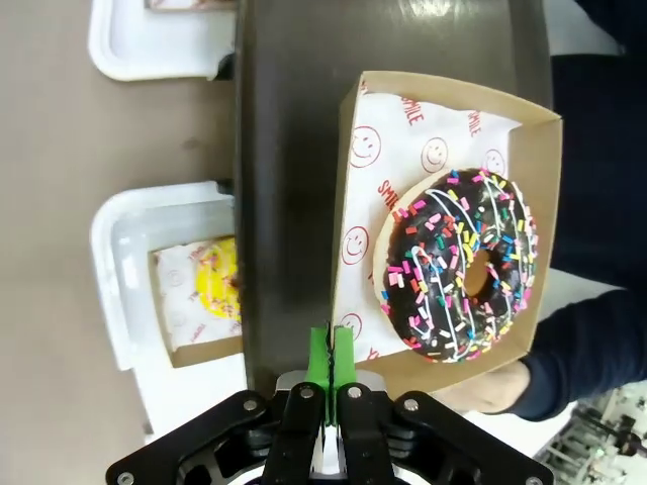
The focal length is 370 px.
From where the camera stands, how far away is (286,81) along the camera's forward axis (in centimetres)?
16.7

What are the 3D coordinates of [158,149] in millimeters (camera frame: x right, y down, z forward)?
(-164, -100, 327)

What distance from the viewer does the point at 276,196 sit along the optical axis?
0.176 metres

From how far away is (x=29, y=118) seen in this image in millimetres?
253

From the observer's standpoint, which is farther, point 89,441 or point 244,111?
point 89,441

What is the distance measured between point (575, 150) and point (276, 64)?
0.415 metres

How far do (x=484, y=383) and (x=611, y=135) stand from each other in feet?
1.131

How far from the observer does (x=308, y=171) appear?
0.184 meters

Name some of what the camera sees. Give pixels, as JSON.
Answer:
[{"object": "cardboard box", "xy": [404, 115]}]

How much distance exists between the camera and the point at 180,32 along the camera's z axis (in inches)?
11.85

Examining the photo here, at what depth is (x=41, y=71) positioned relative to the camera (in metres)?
0.247

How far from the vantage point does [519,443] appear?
1.039 m

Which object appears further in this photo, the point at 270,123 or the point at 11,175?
the point at 11,175

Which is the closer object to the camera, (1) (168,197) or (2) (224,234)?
(1) (168,197)

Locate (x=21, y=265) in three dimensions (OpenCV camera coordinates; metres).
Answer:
(-0.304, 0.016, 0.278)

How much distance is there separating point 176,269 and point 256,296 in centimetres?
21.2

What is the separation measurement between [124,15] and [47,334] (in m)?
0.337

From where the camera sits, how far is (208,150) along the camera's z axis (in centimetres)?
35.2
